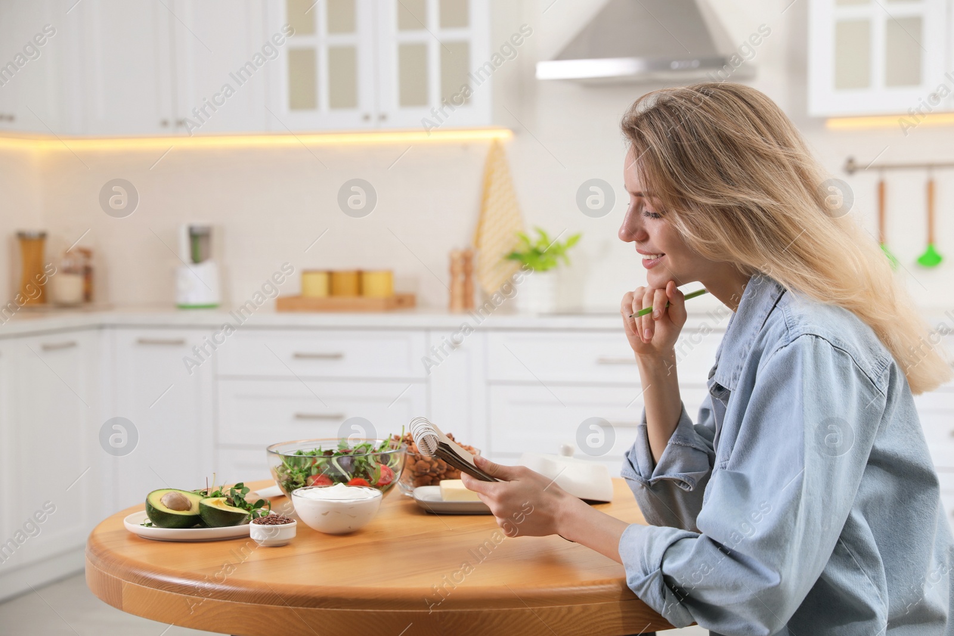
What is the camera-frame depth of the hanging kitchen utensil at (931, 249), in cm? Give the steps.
Opposite edges: (933, 179), (921, 266)
Real size across the line of sight ≈ 32.3 cm
Size in the image = √((933 − 921)² + (266 − 179)²) = 88 px
Focal length ≈ 890 px
Distance = focal length × real size ÷ size in the image = 890 × 32.3 ÷ 88 = 326.7 cm
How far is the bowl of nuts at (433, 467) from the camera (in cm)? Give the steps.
Opposite edges: (390, 438), (479, 451)
Real size across the line of sight ≈ 14.6 cm
Size in the image = √((479 − 390)² + (451 − 438)²) = 90 px
Distance = focal length × real size ÷ size in the image = 890 × 14.6 ÷ 90 = 144.4 cm
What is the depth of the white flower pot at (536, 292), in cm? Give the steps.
Opposite edges: (536, 271), (536, 314)
Real size across the line of sight ≈ 15.7 cm
Size in the image = 314 − 271 = 43 px
Distance = focal length × real size ÷ size in the image = 890 × 15.7 ÷ 43 = 325.0 cm
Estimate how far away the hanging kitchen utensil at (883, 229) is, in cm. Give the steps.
Opposite edges: (879, 179), (894, 269)
Real size across the line of sight ≈ 34.3 cm
Size in the image = √((894 − 879)² + (269 − 179)²) = 91 px
Distance = focal length × real size ÷ size in the image = 890 × 34.3 ÷ 91 = 335.5 cm
